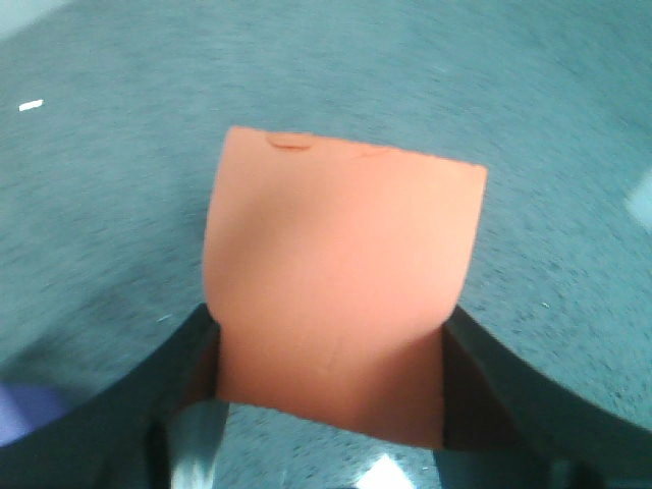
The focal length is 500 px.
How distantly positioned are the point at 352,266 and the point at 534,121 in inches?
11.19

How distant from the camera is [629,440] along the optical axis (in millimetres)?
65

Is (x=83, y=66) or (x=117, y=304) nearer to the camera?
(x=117, y=304)

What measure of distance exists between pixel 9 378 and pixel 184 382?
228 millimetres

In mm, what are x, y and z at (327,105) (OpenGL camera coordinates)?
(0, 76, -326)

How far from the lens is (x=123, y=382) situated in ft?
0.269

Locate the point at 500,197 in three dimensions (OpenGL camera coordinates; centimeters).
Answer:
(11.2, 1.6, -32.1)

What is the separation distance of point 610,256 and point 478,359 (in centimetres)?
27.6

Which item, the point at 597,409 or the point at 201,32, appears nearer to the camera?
the point at 597,409

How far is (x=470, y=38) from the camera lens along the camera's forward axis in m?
0.355

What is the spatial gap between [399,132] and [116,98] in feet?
0.585

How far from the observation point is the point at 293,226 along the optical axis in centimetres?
10.4

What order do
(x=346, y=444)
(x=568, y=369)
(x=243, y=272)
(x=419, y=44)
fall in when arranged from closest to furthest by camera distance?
(x=243, y=272) < (x=346, y=444) < (x=568, y=369) < (x=419, y=44)

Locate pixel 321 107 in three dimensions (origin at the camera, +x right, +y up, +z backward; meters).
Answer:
(-0.003, 0.075, -0.325)

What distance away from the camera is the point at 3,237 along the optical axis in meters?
0.275

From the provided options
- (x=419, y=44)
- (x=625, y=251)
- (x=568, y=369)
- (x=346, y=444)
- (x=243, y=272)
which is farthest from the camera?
(x=419, y=44)

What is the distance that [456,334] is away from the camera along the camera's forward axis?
9.8cm

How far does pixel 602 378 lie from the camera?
0.294 m

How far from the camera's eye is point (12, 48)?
30.9 centimetres

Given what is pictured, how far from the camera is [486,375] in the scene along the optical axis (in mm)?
83

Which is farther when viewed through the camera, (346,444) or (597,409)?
(346,444)

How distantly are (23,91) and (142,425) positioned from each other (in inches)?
11.76

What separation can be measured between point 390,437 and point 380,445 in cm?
18.3
